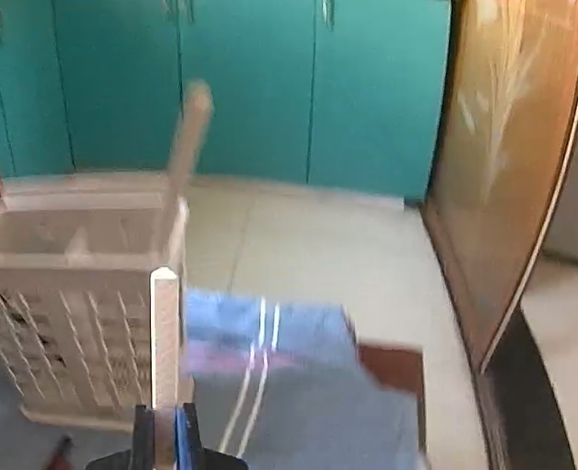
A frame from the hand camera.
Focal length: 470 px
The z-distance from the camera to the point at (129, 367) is 27.9 centimetres.
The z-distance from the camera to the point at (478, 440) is 86.2 centimetres.
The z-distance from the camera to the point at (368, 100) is 146.6 centimetres.
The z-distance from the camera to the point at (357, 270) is 131.4 centimetres.
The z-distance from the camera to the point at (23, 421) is 29.9 centimetres.
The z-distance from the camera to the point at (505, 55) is 101.4 centimetres.
